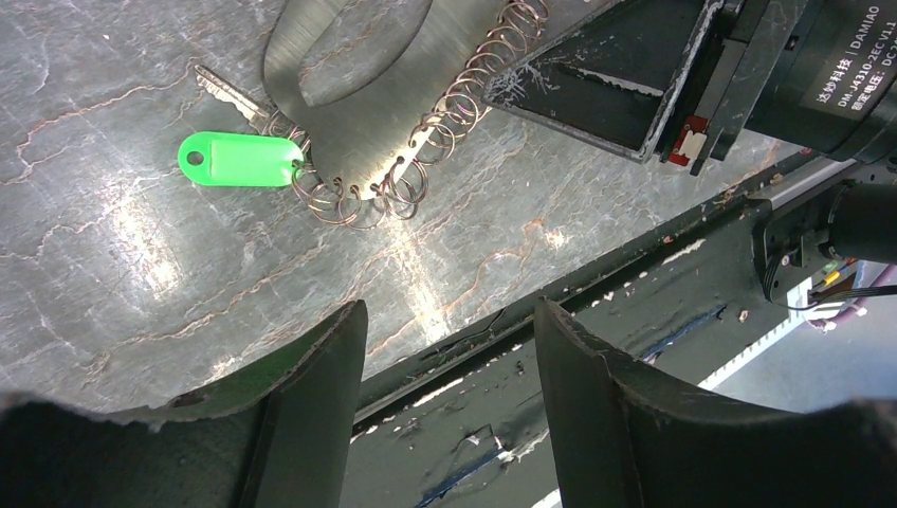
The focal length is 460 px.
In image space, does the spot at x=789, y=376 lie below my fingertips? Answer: yes
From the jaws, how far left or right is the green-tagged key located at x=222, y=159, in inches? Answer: left by 3.6 in
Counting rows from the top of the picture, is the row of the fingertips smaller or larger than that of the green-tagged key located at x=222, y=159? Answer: larger
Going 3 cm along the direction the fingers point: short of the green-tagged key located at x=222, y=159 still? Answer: yes
